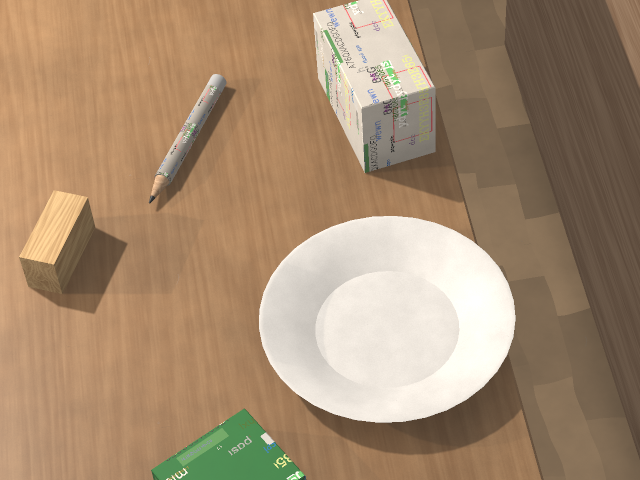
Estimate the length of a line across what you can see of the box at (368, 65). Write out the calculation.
Physical size ~ 13.8 cm
Opposite edges: (339, 6), (413, 158)
Size in the image = sqrt((413 - 339)**2 + (158 - 6)**2) = 169 px
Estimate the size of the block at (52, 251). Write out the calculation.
Physical size ~ 7.9 cm
Opposite edges: (34, 287), (80, 196)
Size in the image = sqrt((80 - 34)**2 + (287 - 196)**2) = 102 px
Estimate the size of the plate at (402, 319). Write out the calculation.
Physical size ~ 18.8 cm
Opposite edges: (259, 319), (515, 319)
Size in the image = 515 - 259 = 256 px
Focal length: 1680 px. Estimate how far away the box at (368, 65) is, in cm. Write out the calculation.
Depth = focal length * physical size / size in the image = 1680 * 13.8 / 169 = 137.2 cm
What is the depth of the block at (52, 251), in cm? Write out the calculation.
Depth = focal length * physical size / size in the image = 1680 * 7.9 / 102 = 130.1 cm
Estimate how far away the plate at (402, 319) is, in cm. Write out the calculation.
Depth = focal length * physical size / size in the image = 1680 * 18.8 / 256 = 123.4 cm
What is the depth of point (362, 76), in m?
1.318
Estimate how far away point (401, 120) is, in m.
1.323
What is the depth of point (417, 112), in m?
1.323
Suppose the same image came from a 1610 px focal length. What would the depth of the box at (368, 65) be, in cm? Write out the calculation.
Depth = focal length * physical size / size in the image = 1610 * 13.8 / 169 = 131.5 cm
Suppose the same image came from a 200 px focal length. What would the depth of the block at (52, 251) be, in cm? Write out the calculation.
Depth = focal length * physical size / size in the image = 200 * 7.9 / 102 = 15.5 cm
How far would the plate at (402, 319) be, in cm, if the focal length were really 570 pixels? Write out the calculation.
Depth = focal length * physical size / size in the image = 570 * 18.8 / 256 = 41.9 cm
